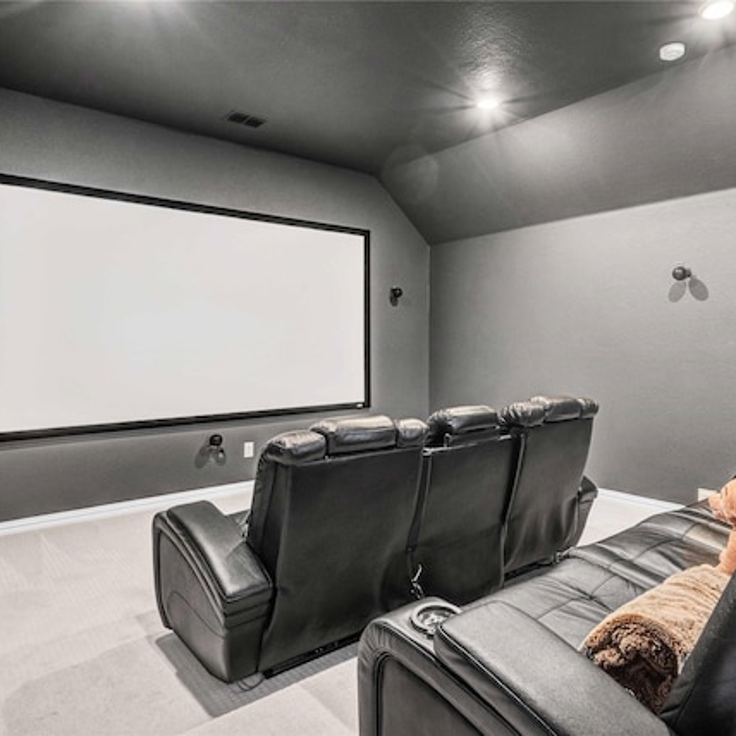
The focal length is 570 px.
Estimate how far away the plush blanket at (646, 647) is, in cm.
109.8
